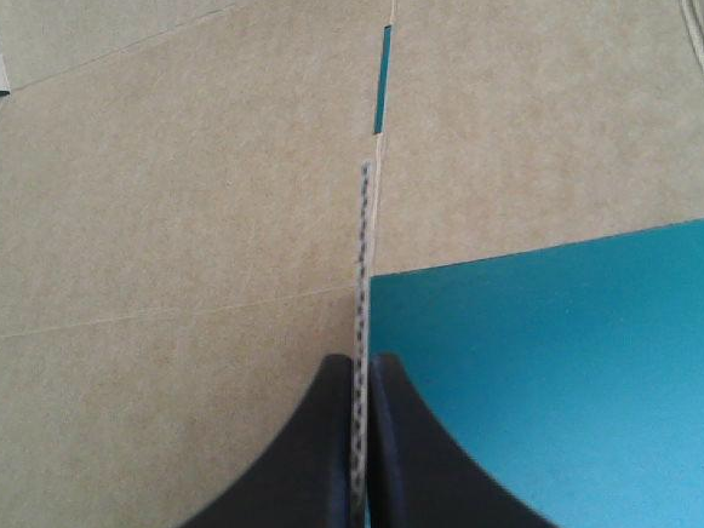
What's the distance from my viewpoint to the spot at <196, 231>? 38.5 centimetres
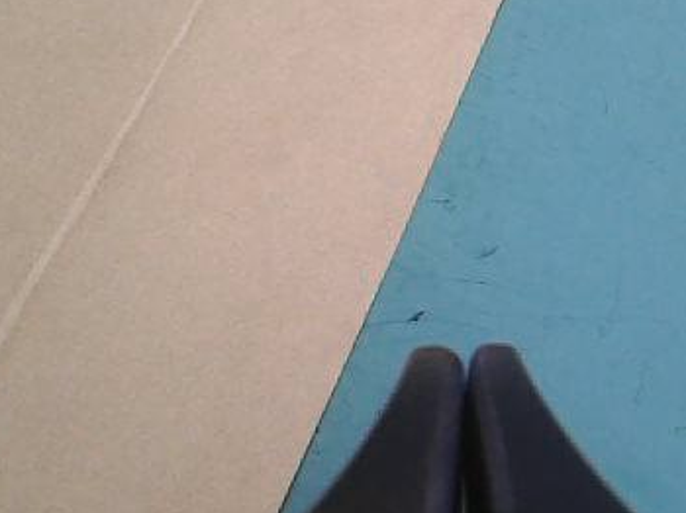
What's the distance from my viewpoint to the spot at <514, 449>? 9.3 centimetres
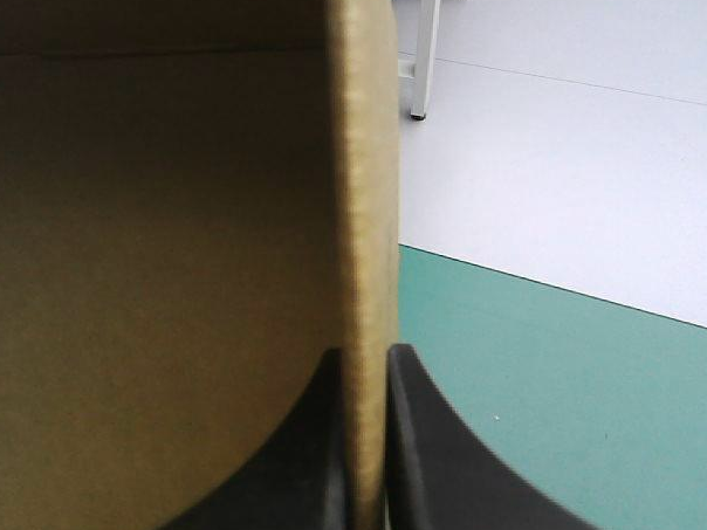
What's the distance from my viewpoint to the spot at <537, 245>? 175.8 centimetres
